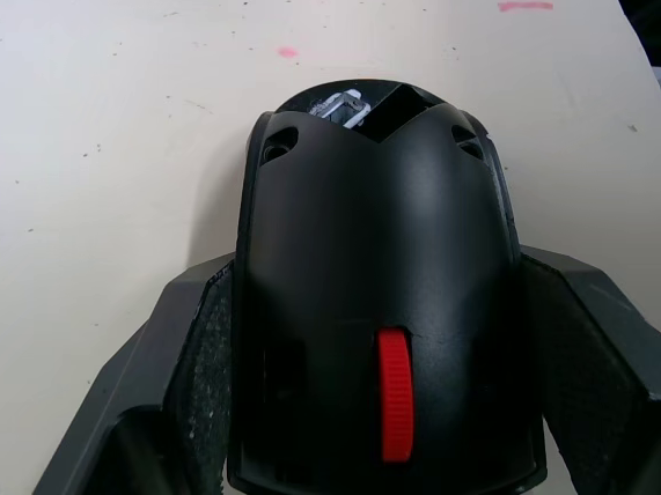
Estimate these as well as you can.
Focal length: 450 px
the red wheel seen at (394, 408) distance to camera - 0.067 m.
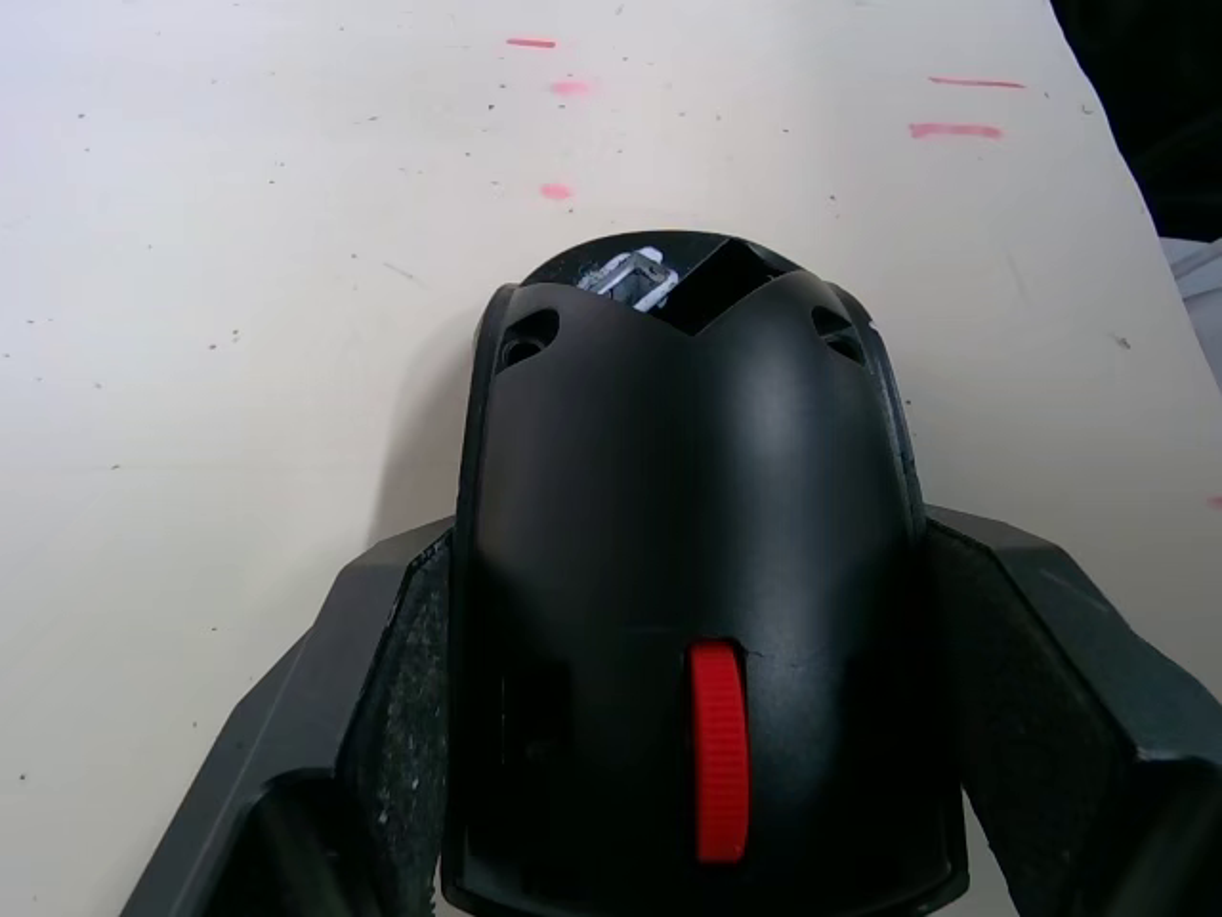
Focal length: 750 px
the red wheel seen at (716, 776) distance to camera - 0.067 m.
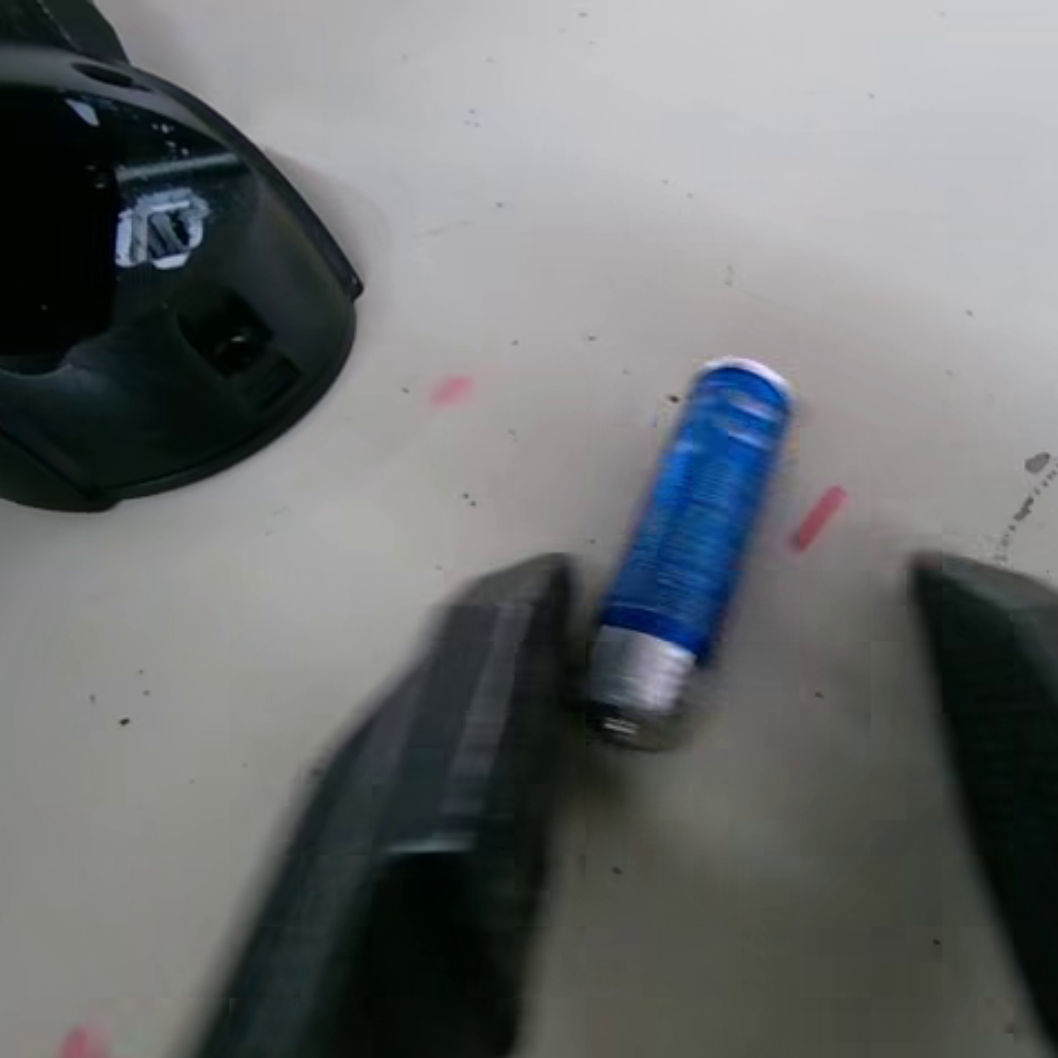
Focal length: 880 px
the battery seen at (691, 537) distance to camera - 0.099 m.
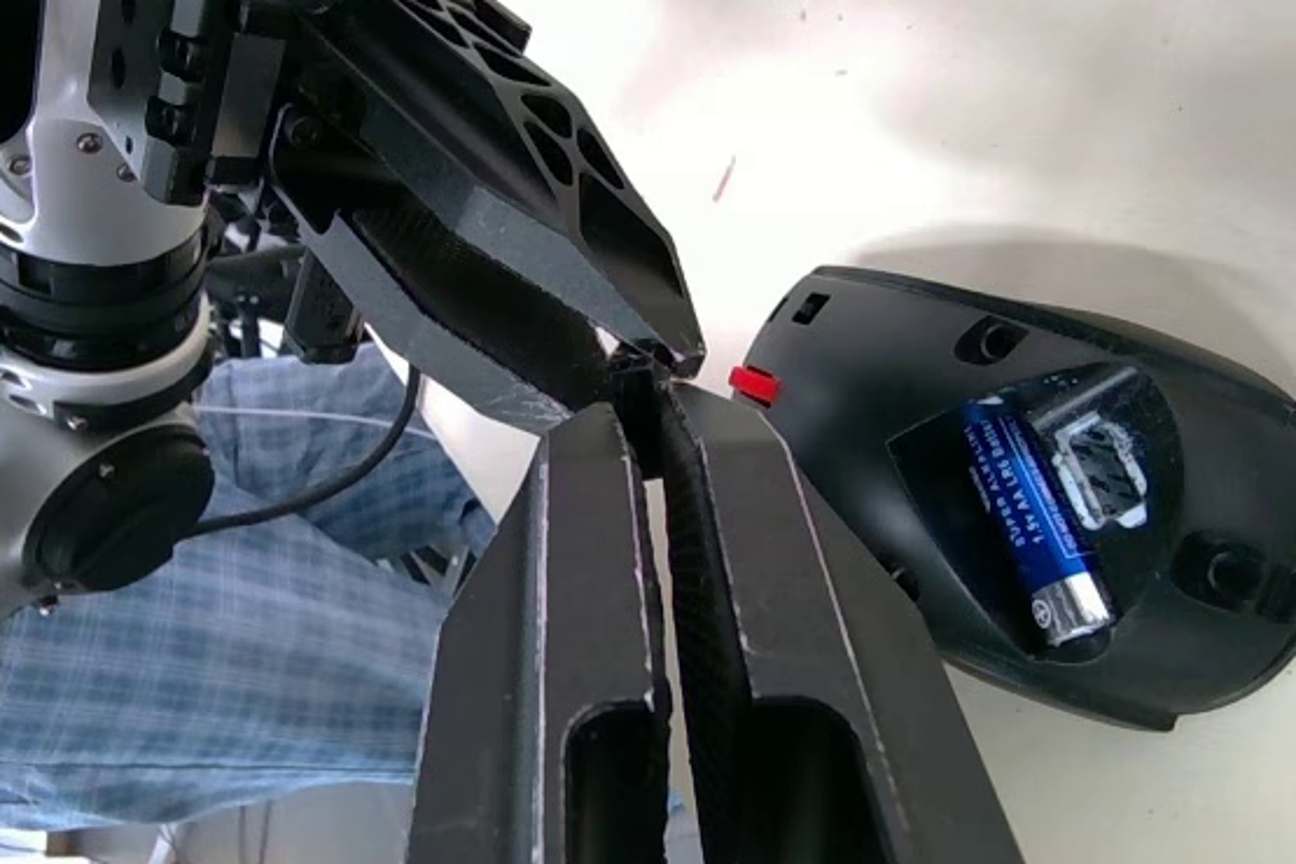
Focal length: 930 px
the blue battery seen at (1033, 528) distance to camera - 0.141 m.
